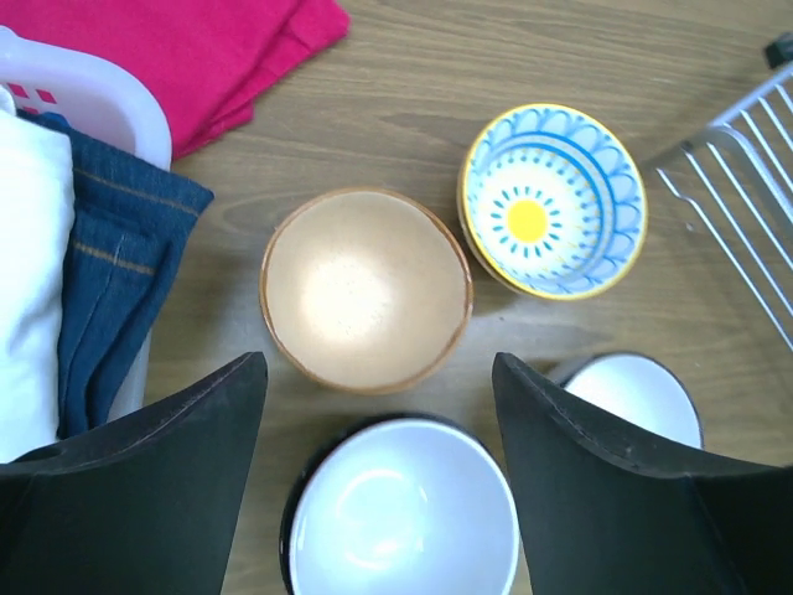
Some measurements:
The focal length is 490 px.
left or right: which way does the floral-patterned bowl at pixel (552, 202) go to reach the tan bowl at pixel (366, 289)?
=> left
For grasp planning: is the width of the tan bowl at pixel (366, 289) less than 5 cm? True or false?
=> false
